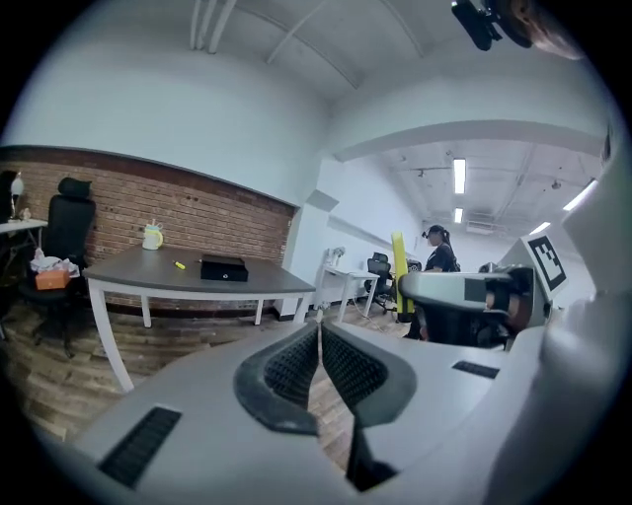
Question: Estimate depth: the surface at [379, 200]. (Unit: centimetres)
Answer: around 287.6 cm

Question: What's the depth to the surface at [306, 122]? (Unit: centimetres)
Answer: around 148.7 cm

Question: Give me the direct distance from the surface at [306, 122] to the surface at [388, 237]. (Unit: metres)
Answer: around 2.907 m

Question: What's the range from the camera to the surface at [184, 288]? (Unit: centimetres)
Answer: around 47.6 cm

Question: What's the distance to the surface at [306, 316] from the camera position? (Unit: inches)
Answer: around 79.7 in

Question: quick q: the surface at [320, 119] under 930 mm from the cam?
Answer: no

